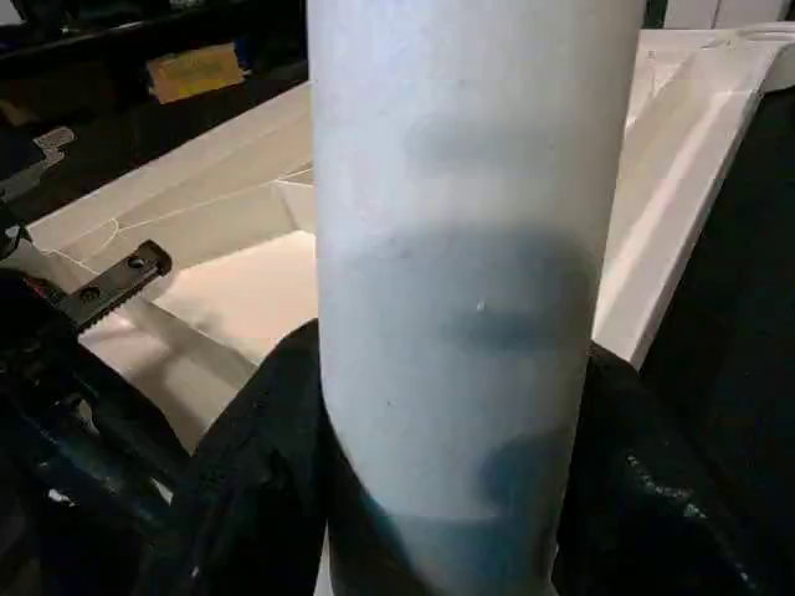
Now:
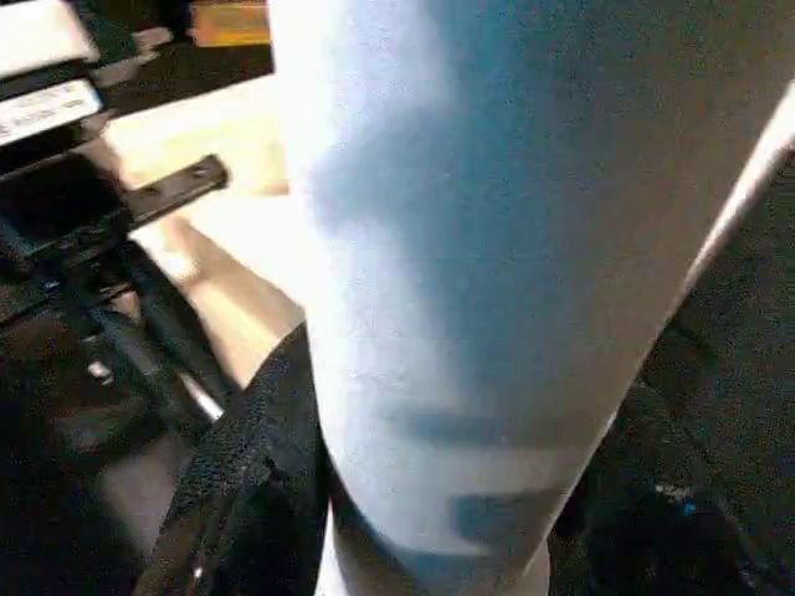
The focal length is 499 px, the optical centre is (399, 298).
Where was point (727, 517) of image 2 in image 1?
on the gripper
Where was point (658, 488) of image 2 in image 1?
on the gripper
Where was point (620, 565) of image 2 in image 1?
on the gripper
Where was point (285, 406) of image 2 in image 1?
on the gripper
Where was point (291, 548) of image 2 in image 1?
on the gripper
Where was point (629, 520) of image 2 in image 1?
on the gripper
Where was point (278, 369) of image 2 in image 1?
on the gripper
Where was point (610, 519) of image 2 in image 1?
on the gripper
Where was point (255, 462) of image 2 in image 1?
on the gripper
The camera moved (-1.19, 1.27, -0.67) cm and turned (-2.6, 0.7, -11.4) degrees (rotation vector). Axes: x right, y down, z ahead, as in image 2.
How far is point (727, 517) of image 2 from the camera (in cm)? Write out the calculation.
Same point in image 1: it moves with the camera, so can't triangulate
Depth ≈ 6.1 cm
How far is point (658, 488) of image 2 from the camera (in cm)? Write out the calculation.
Same point in image 1: it moves with the camera, so can't triangulate
Depth ≈ 6.5 cm
